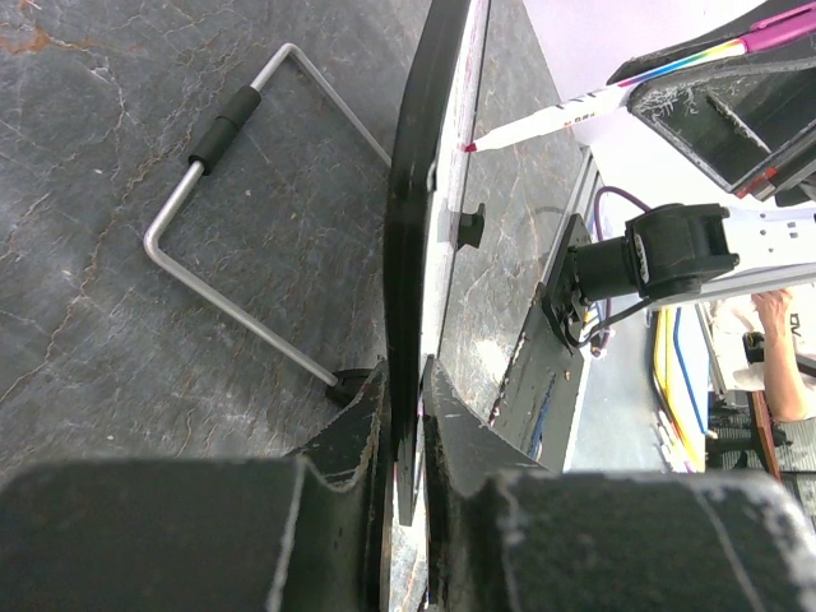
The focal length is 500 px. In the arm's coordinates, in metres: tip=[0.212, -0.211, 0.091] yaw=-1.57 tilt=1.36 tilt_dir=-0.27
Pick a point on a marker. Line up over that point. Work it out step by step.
Marker: at (783, 28)
Where the gripper would land: (242, 406)
Offset right in the picture ≈ 0.111 m
Offset up in the picture ≈ 0.151 m
Picture right, in the arm's axes = (cos(yaw), sin(yaw)) = (cos(-1.57), sin(-1.57)) = (0.001, -1.000)
Picture up, in the arm's axes = (-sin(yaw), cos(yaw)) = (1.000, 0.001)
Move = offset right · picture right + offset up · picture up = 0.111 · (0.001, -1.000) + 0.151 · (1.000, 0.001) = (0.151, -0.111) m
Goal = tip + move = (0.212, -0.211) + (0.151, -0.111) = (0.363, -0.322) m
Distance to move = √(0.151² + (-0.111)²) = 0.187 m
Lined up already (within 0.02 m)? 0.187 ≥ 0.02, so no
